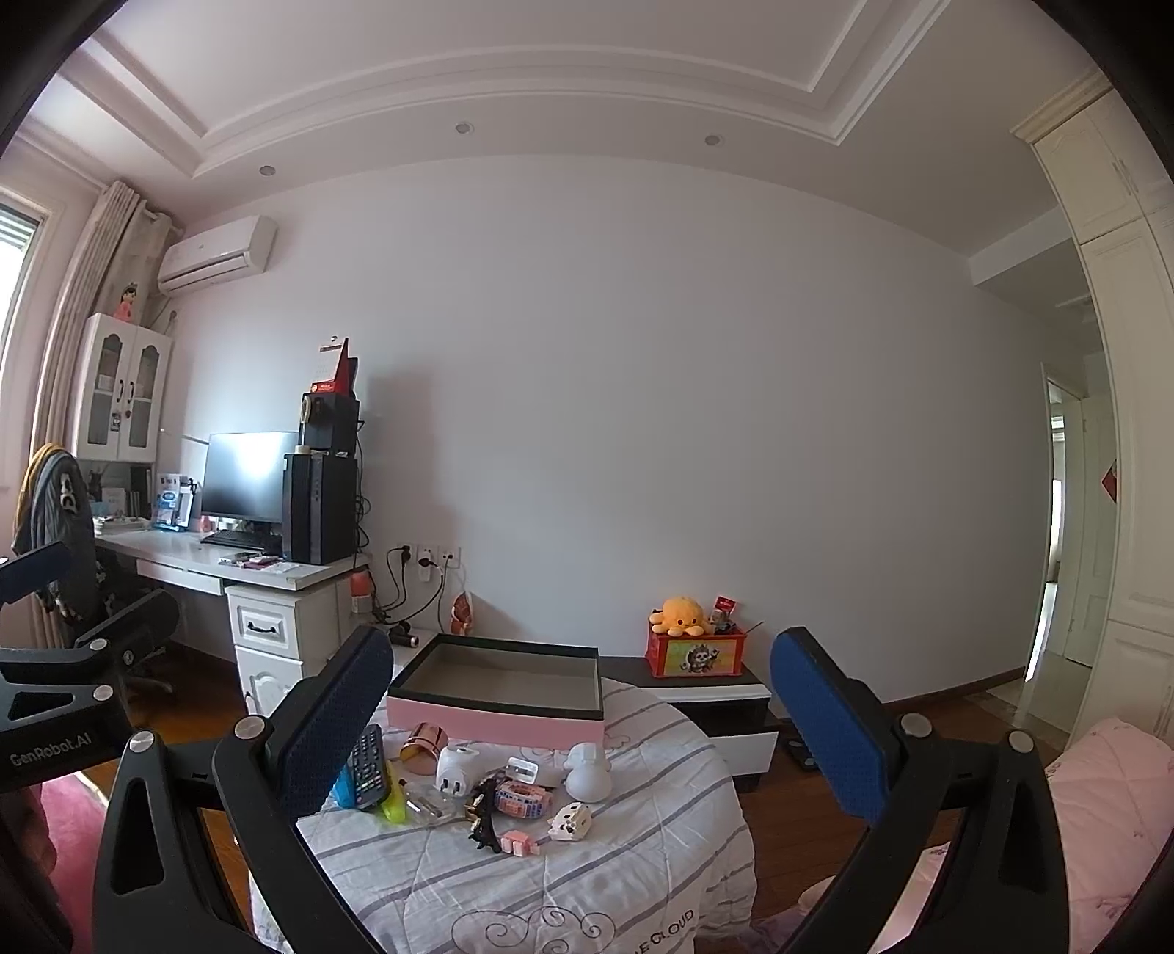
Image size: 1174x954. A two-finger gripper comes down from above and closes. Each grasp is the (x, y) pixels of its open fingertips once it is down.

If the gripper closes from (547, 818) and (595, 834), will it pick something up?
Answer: Yes

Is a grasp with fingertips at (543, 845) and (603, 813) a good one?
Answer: Yes

